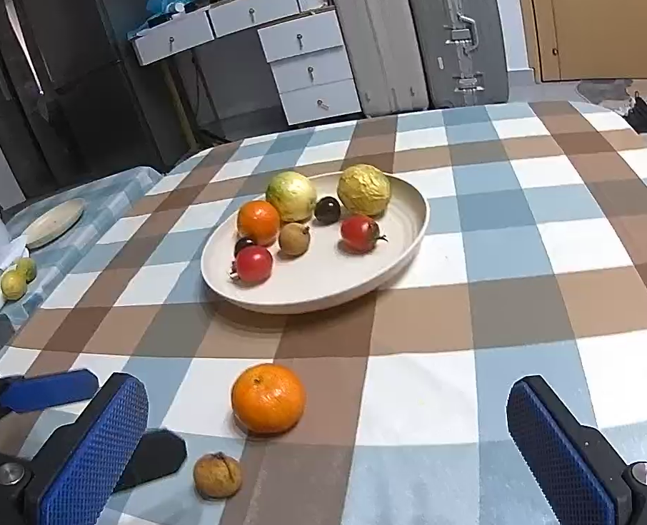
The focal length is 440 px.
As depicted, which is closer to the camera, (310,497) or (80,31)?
(310,497)

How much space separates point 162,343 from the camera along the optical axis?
33.8 centimetres

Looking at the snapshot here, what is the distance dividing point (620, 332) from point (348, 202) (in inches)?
9.88

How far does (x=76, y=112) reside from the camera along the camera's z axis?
204.2 centimetres

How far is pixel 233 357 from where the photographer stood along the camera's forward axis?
0.998 ft

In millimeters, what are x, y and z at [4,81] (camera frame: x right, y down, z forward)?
(-2029, -1143, 2059)

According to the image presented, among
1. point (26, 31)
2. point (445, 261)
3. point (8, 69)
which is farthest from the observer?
point (8, 69)

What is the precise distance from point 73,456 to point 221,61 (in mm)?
2496

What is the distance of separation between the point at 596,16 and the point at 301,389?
2509 millimetres

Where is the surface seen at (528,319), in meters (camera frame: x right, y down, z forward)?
(0.132, 0.037, 0.261)

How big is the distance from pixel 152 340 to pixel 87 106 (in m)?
2.204

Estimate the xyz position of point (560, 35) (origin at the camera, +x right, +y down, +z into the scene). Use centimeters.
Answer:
(126.1, -120.9, 185.2)

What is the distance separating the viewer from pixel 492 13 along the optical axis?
1.458m

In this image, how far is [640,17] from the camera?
1.645 metres

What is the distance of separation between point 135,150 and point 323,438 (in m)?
2.262

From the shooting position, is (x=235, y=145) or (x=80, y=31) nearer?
(x=235, y=145)

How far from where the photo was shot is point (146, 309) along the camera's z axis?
38.4cm

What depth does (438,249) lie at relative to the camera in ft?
1.135

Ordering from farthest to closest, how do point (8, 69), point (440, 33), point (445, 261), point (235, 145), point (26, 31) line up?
point (8, 69) → point (26, 31) → point (440, 33) → point (235, 145) → point (445, 261)

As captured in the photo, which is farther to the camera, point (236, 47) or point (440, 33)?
point (236, 47)

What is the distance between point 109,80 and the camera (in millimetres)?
1896

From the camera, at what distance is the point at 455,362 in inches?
9.92

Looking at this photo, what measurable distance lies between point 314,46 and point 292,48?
0.098m
